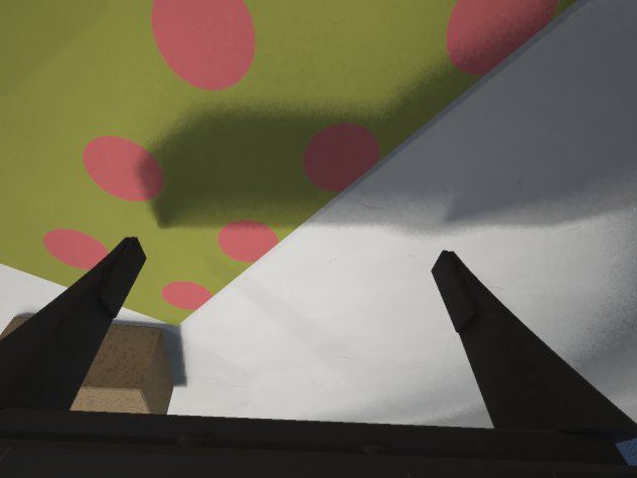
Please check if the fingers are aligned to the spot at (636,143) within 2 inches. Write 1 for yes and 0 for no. 0
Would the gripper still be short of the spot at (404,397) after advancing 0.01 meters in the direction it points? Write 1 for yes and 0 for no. 1
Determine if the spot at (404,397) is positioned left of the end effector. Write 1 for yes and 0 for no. 0
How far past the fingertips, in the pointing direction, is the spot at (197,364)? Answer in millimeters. 15
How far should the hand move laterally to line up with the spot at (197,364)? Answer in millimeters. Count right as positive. -68
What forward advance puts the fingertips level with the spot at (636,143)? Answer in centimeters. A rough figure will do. 2
